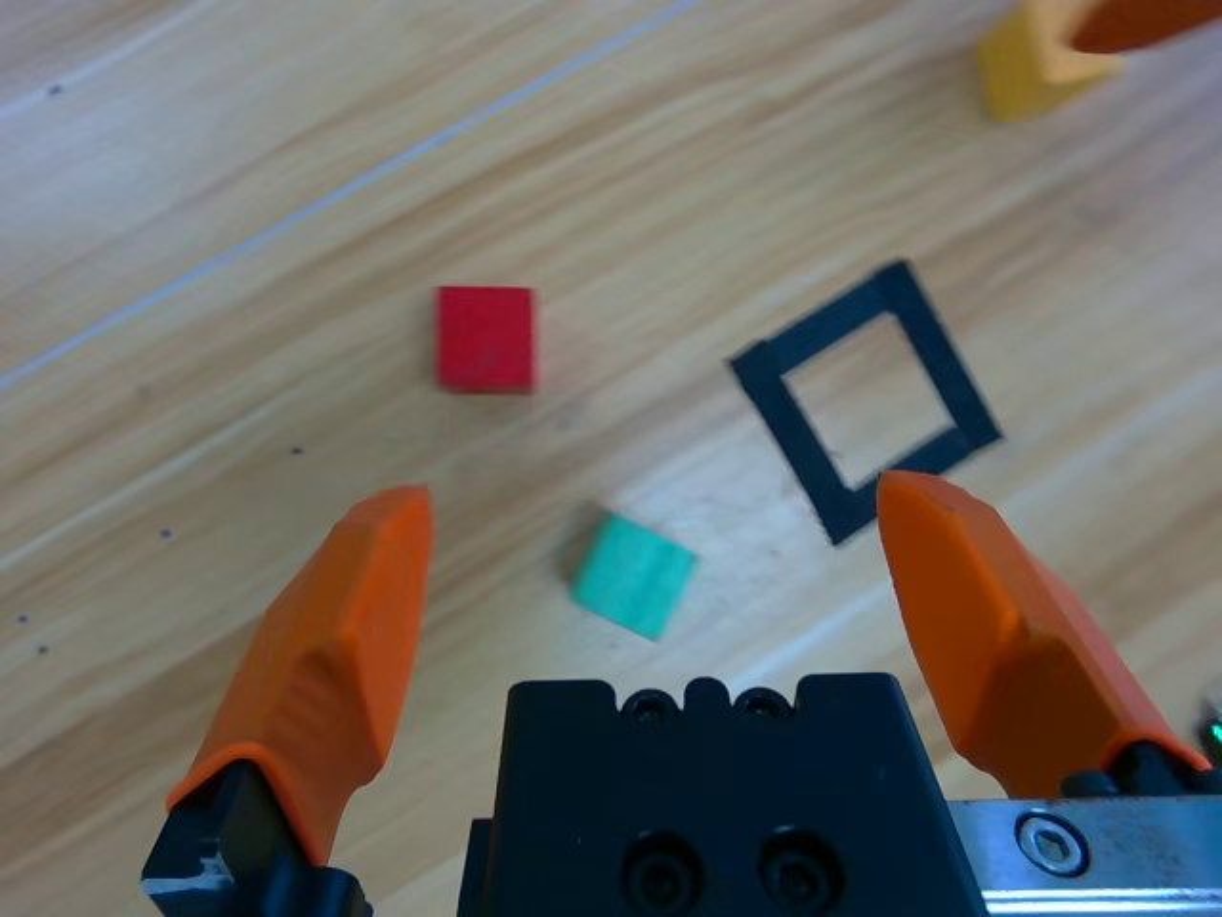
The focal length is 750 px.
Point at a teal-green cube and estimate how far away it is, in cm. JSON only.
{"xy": [634, 574], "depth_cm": 30.7}
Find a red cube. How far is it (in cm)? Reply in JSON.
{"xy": [485, 323], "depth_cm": 30.1}
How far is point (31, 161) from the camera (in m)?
0.321
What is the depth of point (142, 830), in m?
0.327
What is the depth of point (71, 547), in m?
0.324
